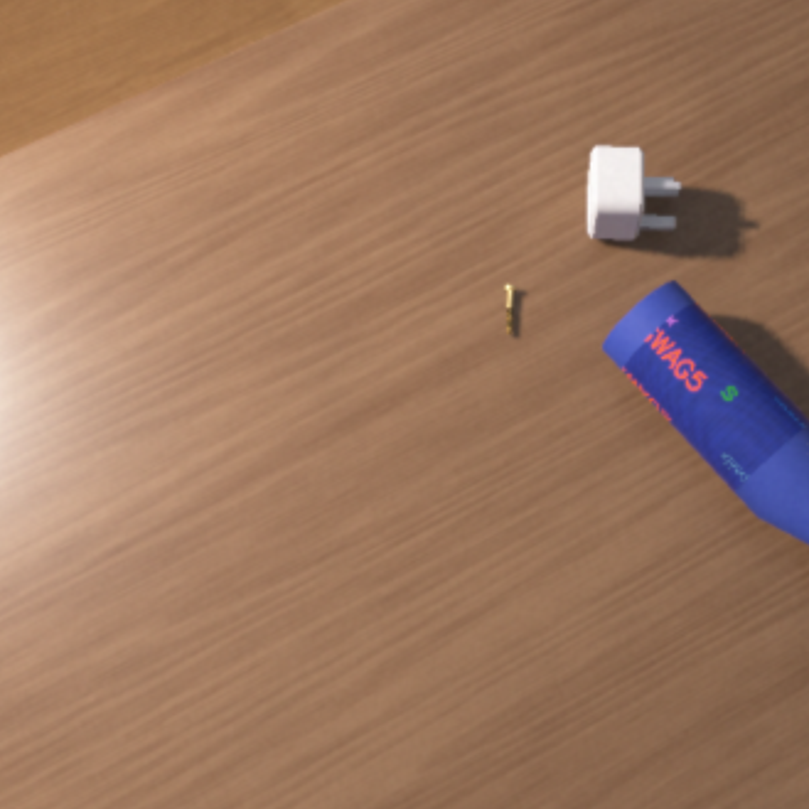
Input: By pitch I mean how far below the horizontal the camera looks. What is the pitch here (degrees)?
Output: 73
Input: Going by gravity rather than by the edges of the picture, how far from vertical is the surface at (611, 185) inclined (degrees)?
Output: 88
